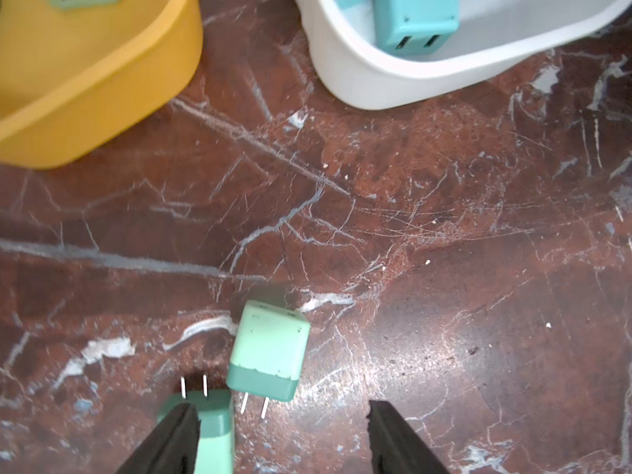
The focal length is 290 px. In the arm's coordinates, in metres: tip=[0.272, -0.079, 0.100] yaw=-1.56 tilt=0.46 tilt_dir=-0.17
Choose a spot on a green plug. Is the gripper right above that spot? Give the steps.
Green plug: at (273, 329)
Going straight down, the gripper lands at: (272, 347)
Offset right in the image ≈ 0.001 m
Offset up in the image ≈ 0.009 m
Image right, in the arm's axes = (cos(yaw), sin(yaw)) = (cos(-1.56), sin(-1.56)) = (0.011, -1.000)
Image up, in the arm's axes = (-sin(yaw), cos(yaw)) = (1.000, 0.011)
Move = offset right · image right + offset up · image up = 0.001 · (0.011, -1.000) + 0.009 · (1.000, 0.011) = (0.009, -0.001) m
Target = tip + move = (0.272, -0.079) + (0.009, -0.001) = (0.281, -0.080) m
Length of the move = √(0.009² + (-0.001)²) = 0.009 m
Lined up (within 0.02 m)? 0.009 < 0.02, so yes
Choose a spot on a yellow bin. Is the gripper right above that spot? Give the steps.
Yellow bin: at (17, 88)
Going straight down, the gripper lands at: (272, 347)
Offset right in the image ≈ -0.149 m
Offset up in the image ≈ 0.143 m
Image right, in the arm's axes = (cos(yaw), sin(yaw)) = (cos(-1.56), sin(-1.56)) = (0.011, -1.000)
Image up, in the arm's axes = (-sin(yaw), cos(yaw)) = (1.000, 0.011)
Move = offset right · image right + offset up · image up = -0.149 · (0.011, -1.000) + 0.143 · (1.000, 0.011) = (0.141, 0.151) m
Target = tip + move = (0.272, -0.079) + (0.141, 0.151) = (0.413, 0.072) m
Length of the move = √(0.141² + 0.151²) = 0.207 m
Lined up (within 0.02 m)? 0.207 ≥ 0.02, so no
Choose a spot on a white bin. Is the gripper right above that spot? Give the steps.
White bin: at (507, 29)
Going straight down, the gripper lands at: (272, 347)
Offset right in the image ≈ 0.154 m
Offset up in the image ≈ 0.183 m
Image right, in the arm's axes = (cos(yaw), sin(yaw)) = (cos(-1.56), sin(-1.56)) = (0.011, -1.000)
Image up, in the arm's axes = (-sin(yaw), cos(yaw)) = (1.000, 0.011)
Move = offset right · image right + offset up · image up = 0.154 · (0.011, -1.000) + 0.183 · (1.000, 0.011) = (0.185, -0.152) m
Target = tip + move = (0.272, -0.079) + (0.185, -0.152) = (0.457, -0.231) m
Length of the move = √(0.185² + (-0.152)²) = 0.239 m
Lined up (within 0.02 m)? 0.239 ≥ 0.02, so no
